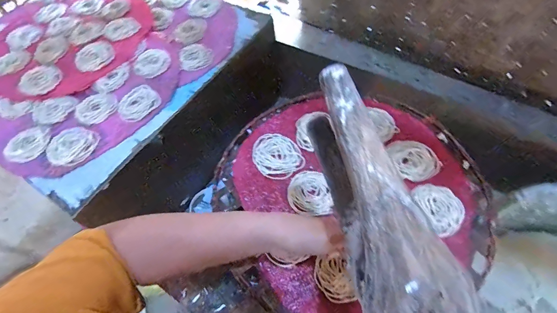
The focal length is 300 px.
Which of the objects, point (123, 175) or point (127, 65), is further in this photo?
point (127, 65)

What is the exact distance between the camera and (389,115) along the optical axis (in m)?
0.499

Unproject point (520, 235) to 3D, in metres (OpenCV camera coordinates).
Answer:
(0.441, 0.145, 0.546)

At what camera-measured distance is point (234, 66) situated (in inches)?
22.22

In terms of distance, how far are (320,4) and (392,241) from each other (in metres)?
0.744

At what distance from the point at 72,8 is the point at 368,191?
801 mm

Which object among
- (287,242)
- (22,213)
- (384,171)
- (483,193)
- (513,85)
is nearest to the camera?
(384,171)

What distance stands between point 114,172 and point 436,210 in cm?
47.3

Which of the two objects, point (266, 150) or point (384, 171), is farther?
point (266, 150)

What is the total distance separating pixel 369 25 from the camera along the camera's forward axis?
73.7 cm

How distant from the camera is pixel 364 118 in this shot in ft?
0.664

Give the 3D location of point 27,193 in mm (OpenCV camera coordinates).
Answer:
(-884, 129, 1056)

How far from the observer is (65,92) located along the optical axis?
0.557 meters

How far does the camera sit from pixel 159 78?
553mm

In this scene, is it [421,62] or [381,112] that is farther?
[421,62]

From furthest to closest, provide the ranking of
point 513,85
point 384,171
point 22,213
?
point 22,213 > point 513,85 > point 384,171

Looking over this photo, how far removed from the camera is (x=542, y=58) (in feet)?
1.875

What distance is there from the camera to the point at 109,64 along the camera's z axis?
1.895 feet

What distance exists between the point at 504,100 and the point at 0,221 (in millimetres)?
1545

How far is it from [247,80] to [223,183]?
0.201m

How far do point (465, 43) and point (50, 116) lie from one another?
81.5 centimetres

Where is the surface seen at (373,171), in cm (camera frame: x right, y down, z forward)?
(6.3, 1.0, 19.8)

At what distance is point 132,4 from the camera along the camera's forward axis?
0.681 meters
